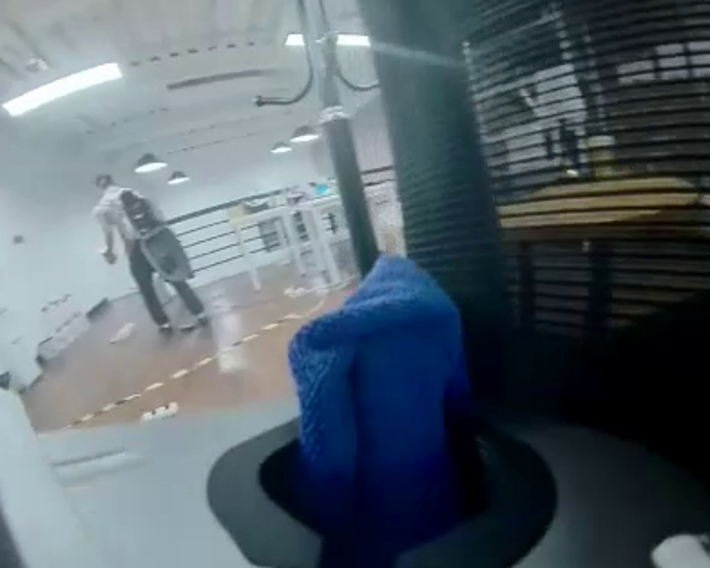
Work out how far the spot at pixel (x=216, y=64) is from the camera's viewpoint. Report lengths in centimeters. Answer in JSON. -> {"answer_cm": 281.4}
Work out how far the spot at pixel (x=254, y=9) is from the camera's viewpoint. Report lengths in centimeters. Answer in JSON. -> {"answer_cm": 204.3}
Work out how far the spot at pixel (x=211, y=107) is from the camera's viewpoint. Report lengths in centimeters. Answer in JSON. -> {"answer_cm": 388.1}
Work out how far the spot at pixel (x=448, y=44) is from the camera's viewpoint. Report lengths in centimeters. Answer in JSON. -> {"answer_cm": 11.3}
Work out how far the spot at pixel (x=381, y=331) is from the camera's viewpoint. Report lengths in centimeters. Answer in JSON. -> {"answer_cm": 7.7}
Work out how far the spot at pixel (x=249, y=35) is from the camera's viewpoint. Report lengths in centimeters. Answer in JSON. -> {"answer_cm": 254.1}
